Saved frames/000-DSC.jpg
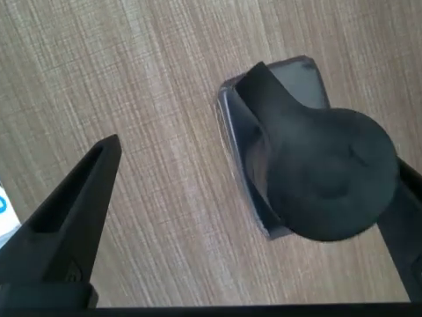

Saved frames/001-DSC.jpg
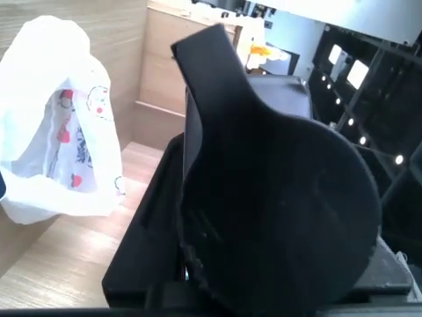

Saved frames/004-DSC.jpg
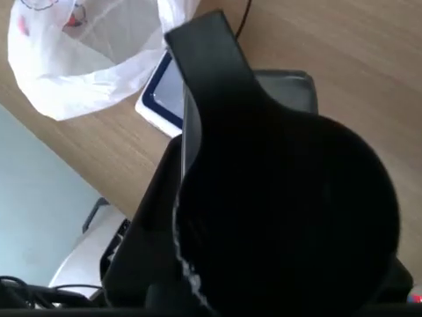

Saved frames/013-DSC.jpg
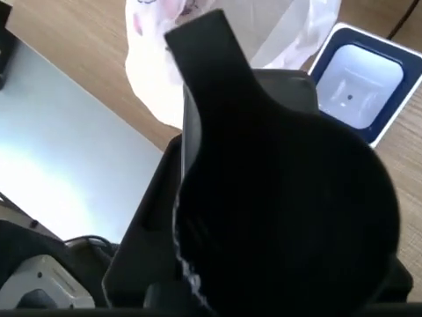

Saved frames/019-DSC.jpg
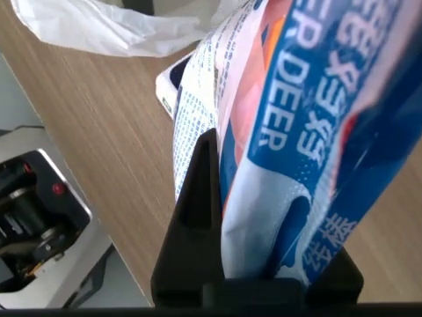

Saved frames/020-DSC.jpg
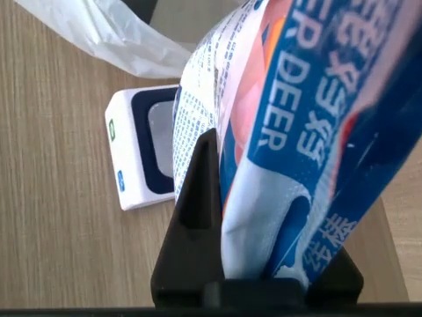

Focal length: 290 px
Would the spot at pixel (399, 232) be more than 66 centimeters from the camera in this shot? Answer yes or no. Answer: no
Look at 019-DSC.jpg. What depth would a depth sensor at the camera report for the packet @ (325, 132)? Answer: about 5.2 centimeters
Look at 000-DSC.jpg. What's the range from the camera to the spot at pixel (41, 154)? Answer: about 17.1 centimeters
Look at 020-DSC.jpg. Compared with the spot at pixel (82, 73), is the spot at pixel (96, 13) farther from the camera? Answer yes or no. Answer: no
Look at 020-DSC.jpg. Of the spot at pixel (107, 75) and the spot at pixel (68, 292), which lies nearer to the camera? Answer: the spot at pixel (68, 292)
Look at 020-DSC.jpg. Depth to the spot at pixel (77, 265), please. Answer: about 21.7 centimeters
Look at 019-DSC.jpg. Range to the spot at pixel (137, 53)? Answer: about 31.8 centimeters
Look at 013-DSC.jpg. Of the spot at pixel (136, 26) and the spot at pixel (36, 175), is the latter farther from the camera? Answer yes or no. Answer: yes
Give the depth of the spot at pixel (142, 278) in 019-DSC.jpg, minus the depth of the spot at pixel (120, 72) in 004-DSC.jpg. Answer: -5.6 centimeters
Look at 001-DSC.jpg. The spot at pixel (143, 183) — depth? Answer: about 77.2 centimeters
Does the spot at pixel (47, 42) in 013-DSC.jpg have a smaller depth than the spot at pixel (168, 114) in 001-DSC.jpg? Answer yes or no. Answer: yes
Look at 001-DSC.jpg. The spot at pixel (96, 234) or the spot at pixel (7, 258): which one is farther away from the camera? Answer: the spot at pixel (96, 234)
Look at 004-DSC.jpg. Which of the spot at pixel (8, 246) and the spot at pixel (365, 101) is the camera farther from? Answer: the spot at pixel (8, 246)
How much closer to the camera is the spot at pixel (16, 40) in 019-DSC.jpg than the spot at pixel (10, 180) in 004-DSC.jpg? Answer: 105.1 centimeters
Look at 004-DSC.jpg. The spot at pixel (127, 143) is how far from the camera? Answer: about 40.5 centimeters
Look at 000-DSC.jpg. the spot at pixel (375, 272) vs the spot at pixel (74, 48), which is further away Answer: the spot at pixel (375, 272)
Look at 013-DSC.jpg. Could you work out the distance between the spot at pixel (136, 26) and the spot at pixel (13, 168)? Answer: about 174.4 centimeters
